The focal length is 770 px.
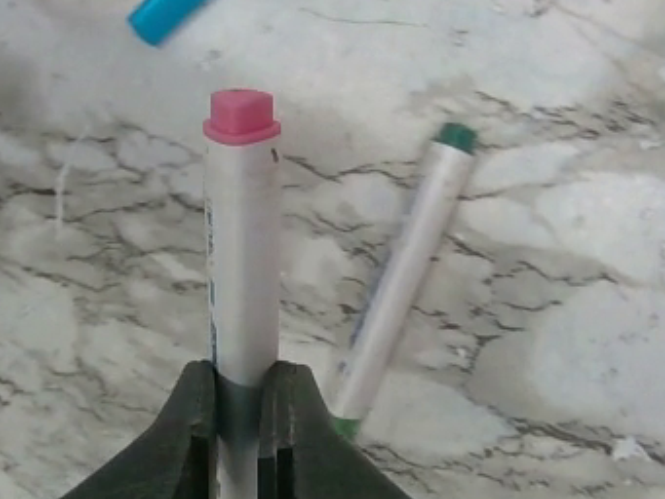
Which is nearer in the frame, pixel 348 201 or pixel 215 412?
pixel 215 412

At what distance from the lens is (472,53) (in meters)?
0.229

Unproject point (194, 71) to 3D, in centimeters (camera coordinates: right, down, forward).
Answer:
(-4.3, -5.5, 24.0)

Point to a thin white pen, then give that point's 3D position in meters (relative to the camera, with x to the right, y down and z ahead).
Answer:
(240, 250), at (-0.015, 0.000, 0.126)

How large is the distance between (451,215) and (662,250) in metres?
0.060

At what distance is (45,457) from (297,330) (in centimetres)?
10.0

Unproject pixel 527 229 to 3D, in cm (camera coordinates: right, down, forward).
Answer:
(5.7, -0.6, 23.0)

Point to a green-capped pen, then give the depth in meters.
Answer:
(404,279), 0.225 meters

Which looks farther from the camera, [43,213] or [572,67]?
[43,213]

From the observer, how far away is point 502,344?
0.233 meters

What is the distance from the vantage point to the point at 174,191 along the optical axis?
0.797 feet

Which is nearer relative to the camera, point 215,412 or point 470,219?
point 215,412

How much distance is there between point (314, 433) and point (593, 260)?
0.490 ft

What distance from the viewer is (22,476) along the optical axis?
25.7 centimetres

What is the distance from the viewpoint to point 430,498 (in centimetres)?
23.9

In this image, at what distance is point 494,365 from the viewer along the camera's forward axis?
0.768 feet

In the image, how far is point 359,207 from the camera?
23.6 cm

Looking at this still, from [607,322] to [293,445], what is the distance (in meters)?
0.156

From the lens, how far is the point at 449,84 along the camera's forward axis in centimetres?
23.0
